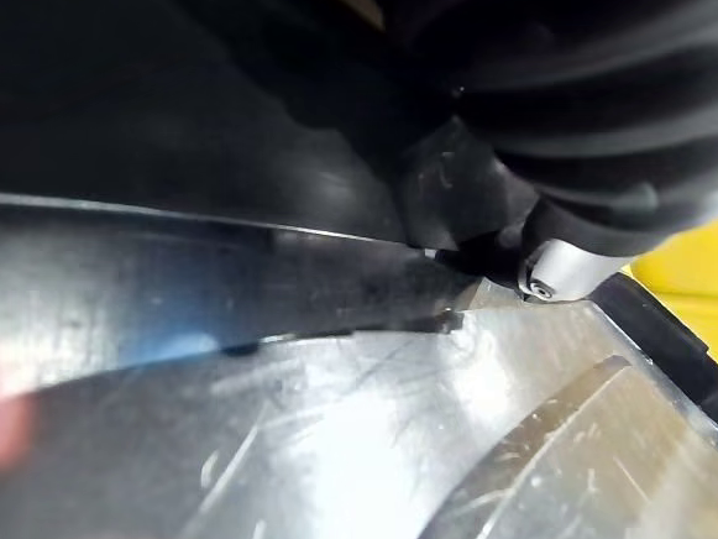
Prompt: Looking at this photo, what's the depth of point <74, 76>?
[a] 0.164 meters
[b] 0.359 meters
[c] 0.034 meters
[d] 0.075 meters
Response: d

Prompt: Looking at this photo, what's the depth of point <97, 184>?
[a] 0.057 meters
[b] 0.037 meters
[c] 0.087 meters
[d] 0.133 meters
Response: c

Prompt: Looking at this photo, what's the depth of point <148, 168>?
[a] 0.133 meters
[b] 0.091 meters
Response: b

Prompt: Looking at this photo, what's the depth of point <257, 12>?
[a] 0.042 meters
[b] 0.083 meters
Response: b

Prompt: Looking at this photo, what's the depth of point <161, 284>?
[a] 0.021 meters
[b] 0.044 meters
[c] 0.094 meters
Response: c

Prompt: Looking at this photo, what's the depth of point <261, 129>?
[a] 0.021 meters
[b] 0.100 meters
[c] 0.046 meters
Response: b

